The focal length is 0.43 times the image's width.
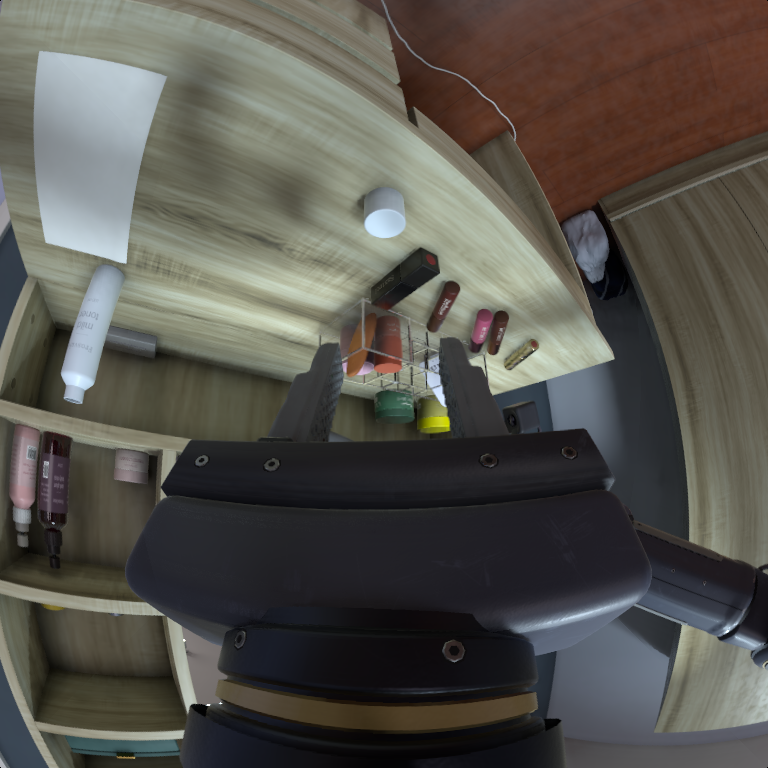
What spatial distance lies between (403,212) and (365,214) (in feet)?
0.080

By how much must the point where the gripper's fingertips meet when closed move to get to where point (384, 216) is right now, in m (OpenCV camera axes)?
(-0.003, -0.091, 0.023)

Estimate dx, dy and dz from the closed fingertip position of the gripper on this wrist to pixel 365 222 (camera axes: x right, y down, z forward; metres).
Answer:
(-0.015, -0.089, 0.027)

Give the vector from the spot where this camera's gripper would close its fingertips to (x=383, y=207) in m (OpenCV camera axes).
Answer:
(-0.003, -0.095, 0.018)

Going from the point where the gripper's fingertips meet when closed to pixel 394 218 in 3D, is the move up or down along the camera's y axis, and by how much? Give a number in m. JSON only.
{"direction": "up", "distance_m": 0.091}

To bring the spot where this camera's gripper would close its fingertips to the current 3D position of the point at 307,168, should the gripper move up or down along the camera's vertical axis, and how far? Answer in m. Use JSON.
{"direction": "up", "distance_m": 0.121}

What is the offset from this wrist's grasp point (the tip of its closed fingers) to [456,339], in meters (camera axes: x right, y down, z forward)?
(0.031, -0.008, -0.011)

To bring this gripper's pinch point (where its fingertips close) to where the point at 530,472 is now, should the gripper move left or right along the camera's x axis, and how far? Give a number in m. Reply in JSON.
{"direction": "right", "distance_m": 0.029}

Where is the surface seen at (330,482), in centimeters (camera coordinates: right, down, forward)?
(-1.2, 2.1, 6.8)

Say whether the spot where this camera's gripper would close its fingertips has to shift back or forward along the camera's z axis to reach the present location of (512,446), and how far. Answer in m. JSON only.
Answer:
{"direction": "back", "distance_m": 0.091}

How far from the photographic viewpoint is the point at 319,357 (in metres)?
0.146

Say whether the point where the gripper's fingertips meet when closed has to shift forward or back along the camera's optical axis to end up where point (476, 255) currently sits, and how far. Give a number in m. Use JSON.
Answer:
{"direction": "forward", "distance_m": 0.092}

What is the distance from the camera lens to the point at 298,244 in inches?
9.37

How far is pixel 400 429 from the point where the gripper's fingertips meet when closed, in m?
0.554

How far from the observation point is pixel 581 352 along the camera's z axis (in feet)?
1.488

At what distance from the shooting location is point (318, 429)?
0.369ft

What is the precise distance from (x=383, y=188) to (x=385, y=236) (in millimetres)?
33

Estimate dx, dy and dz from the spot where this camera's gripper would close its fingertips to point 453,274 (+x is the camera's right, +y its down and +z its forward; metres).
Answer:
(0.060, -0.086, 0.119)

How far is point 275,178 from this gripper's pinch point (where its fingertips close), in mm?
140

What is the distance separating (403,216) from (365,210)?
0.025m
